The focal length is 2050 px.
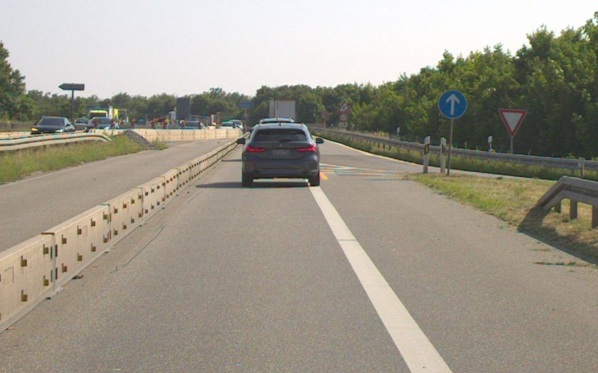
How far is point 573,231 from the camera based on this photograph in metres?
26.8

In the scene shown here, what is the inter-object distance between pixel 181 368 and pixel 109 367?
0.44 m

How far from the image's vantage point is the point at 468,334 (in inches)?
579

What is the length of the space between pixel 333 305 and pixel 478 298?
1534 millimetres

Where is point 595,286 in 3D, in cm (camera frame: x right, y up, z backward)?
(271, -91, -1873)

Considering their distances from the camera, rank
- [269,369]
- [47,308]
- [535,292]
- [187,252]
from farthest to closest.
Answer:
[187,252], [535,292], [47,308], [269,369]

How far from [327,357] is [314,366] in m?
0.41

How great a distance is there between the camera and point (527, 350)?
1356 cm

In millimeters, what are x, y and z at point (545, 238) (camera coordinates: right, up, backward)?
(3164, -663, -26240)

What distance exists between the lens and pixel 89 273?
19227 mm

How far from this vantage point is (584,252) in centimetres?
2347

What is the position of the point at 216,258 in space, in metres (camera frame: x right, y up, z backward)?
(-0.89, -0.77, -22.05)

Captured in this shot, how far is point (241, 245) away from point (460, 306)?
794cm

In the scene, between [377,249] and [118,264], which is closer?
[118,264]

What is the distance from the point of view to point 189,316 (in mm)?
15706

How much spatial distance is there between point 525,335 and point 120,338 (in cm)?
288

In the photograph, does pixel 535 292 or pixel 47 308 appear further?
pixel 535 292

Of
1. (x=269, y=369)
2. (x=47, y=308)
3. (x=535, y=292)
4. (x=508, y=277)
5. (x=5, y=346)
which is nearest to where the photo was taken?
(x=269, y=369)

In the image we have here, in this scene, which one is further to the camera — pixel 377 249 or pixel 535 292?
pixel 377 249

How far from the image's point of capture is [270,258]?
22.1m

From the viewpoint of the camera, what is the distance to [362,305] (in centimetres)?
1666

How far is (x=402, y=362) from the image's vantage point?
12.8 m

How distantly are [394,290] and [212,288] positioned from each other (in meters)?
1.62
